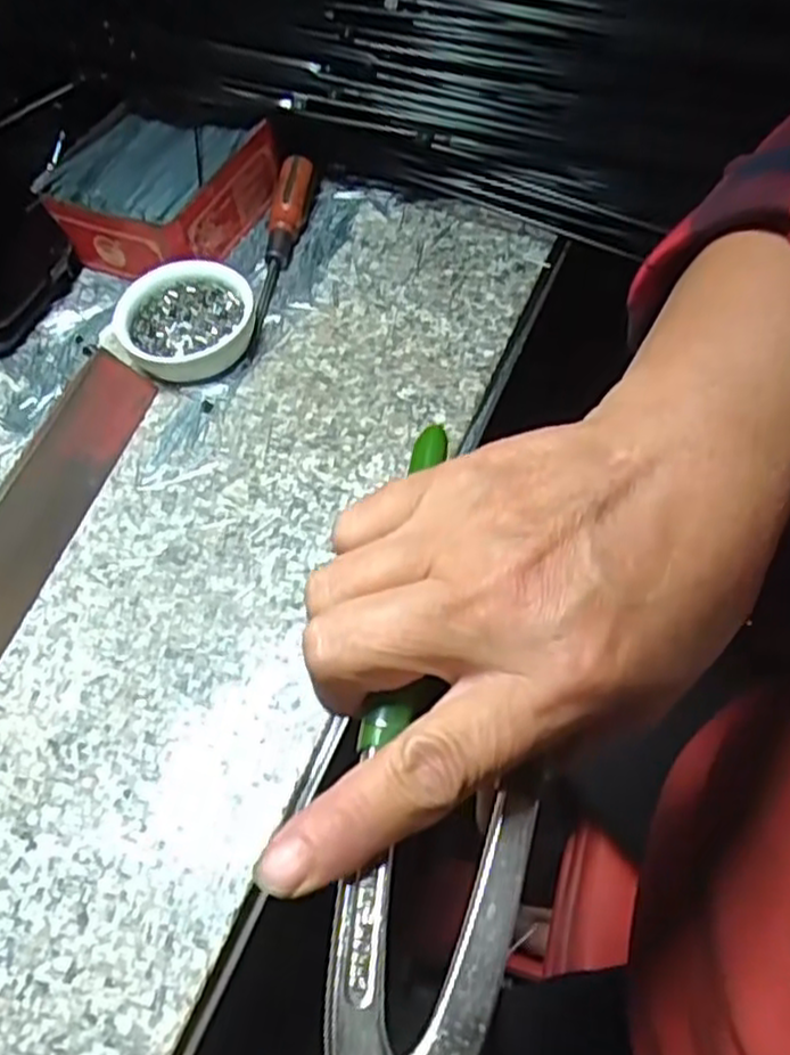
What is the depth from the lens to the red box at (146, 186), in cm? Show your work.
Edges: (44, 195), (273, 195)
Real size across the line of sight: about 13.6 cm
Size in pixels = 273 - 44 = 229 px
Focal length: about 820 px
Depth = focal length * real size / size in pixels = 820 * 13.6 / 229 = 48.7 cm
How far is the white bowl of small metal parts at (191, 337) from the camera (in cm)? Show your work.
Edges: (111, 322), (254, 322)
Real size across the line of sight: about 7.7 cm
Size in pixels = 254 - 111 = 143 px
Depth = focal length * real size / size in pixels = 820 * 7.7 / 143 = 44.2 cm
